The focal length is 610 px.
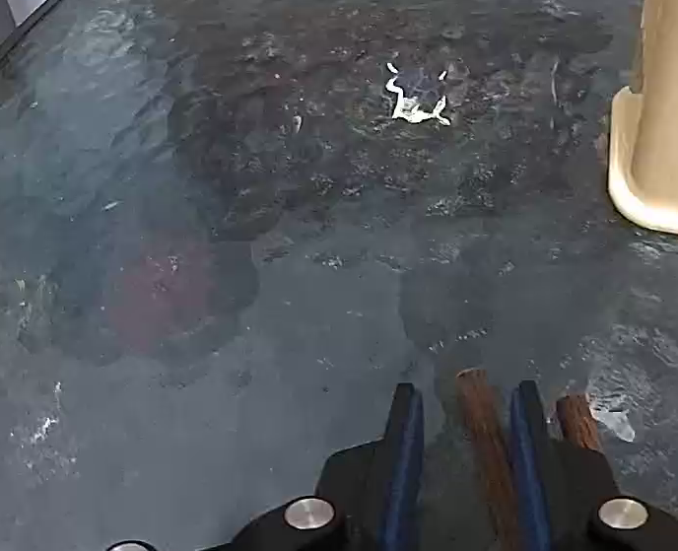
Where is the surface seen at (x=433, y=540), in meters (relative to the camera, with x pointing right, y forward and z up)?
(0.018, 0.118, -0.056)

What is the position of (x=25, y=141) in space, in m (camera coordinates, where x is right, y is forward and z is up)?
(-0.131, 0.220, 0.051)

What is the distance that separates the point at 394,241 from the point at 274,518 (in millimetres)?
95

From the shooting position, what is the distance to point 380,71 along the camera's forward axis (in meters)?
0.210

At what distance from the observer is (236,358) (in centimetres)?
15.0

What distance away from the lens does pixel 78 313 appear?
0.166 metres

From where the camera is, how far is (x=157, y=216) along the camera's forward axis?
183 mm

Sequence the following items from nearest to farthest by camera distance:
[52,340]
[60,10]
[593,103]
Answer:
[52,340] < [593,103] < [60,10]

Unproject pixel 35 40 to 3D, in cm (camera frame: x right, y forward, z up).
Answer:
(-16.4, 27.1, 11.5)

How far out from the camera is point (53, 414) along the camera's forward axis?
5.85 inches

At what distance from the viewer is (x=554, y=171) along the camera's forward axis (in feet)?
0.559

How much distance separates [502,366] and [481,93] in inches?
4.02

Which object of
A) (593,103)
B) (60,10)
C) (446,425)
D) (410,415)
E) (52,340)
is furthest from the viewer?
(60,10)

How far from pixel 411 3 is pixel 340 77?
0.058 metres

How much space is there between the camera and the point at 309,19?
23.9cm

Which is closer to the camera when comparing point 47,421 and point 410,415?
point 410,415

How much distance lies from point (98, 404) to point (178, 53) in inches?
6.01

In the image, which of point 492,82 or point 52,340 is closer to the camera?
point 52,340

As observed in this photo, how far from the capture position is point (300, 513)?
84 mm

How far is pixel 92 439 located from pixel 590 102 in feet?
0.606

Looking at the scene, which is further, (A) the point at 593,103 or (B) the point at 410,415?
(A) the point at 593,103

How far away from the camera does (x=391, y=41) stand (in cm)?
22.1

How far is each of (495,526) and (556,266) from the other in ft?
0.231
